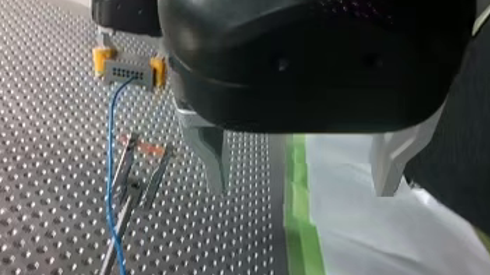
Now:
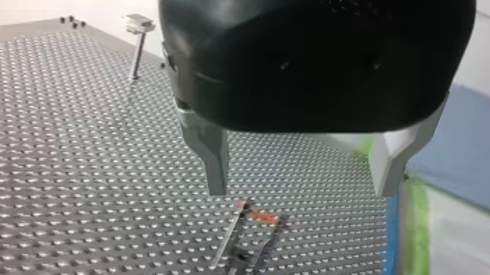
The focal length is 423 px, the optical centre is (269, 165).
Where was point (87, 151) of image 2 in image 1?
out of view
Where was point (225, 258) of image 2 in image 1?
[118, 189]
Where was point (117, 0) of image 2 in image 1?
out of view
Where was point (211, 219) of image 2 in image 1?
[98, 152]
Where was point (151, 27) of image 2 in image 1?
out of view
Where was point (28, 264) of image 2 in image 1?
out of view
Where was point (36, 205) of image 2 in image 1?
out of view
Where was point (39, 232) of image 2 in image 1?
out of view
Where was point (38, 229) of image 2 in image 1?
out of view
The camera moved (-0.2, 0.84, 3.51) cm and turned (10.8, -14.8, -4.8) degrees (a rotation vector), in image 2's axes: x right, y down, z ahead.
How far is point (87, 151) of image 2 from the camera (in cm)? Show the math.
Same point in image 1: out of view, so can't triangulate
Depth by eye ≈ 54.5 cm
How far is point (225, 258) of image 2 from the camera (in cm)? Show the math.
Same point in image 1: (118, 189)
Lens distortion: small
Without the rotation = (118, 189) rotated by (-10.8, 14.8, 4.8) degrees = (226, 259)
Disparity in x = 226 − 225 = 1 px, too small to triangulate
Depth by eye ≈ 29.5 cm
